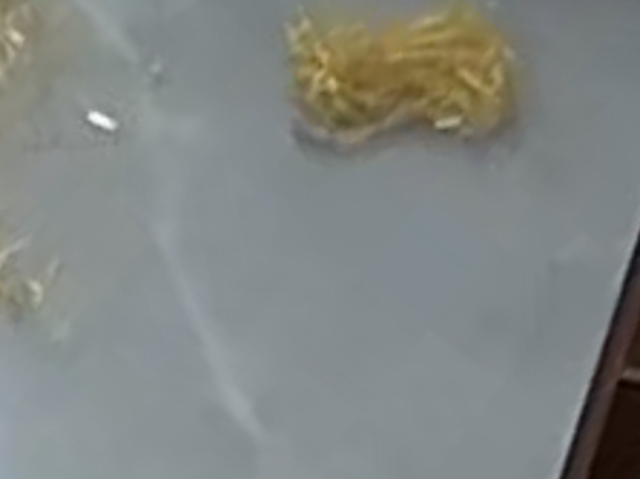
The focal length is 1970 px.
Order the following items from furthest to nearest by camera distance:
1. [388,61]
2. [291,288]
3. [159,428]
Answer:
[388,61]
[291,288]
[159,428]

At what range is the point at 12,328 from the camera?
55.7 cm

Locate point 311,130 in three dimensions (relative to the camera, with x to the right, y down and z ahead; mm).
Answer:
(-3, -35, 632)

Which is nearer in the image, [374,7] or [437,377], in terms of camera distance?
[437,377]

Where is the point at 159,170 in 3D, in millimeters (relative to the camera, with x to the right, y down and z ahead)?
(-51, -22, 622)

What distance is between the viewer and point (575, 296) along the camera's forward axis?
1.974 feet

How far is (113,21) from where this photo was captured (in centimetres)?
69.9

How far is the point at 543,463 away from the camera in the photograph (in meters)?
0.551

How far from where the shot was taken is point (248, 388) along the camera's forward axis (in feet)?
1.793

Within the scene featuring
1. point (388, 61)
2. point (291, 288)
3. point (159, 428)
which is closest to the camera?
point (159, 428)

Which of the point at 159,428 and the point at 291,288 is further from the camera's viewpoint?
the point at 291,288

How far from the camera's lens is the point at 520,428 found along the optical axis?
1.833 feet

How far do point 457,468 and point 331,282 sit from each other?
0.269ft

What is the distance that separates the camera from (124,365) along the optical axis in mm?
550

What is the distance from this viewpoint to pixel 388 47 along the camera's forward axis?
25.42 inches

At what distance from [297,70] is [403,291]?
8.8cm

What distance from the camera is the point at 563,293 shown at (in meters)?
0.601

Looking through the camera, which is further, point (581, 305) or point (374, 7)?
point (374, 7)

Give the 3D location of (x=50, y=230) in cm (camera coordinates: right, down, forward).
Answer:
(-8.1, -0.3, 59.1)

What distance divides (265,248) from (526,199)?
93 mm

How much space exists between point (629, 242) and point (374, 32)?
11.1 centimetres

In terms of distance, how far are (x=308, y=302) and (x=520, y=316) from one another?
64 millimetres

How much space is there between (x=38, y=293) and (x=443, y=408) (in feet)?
0.400
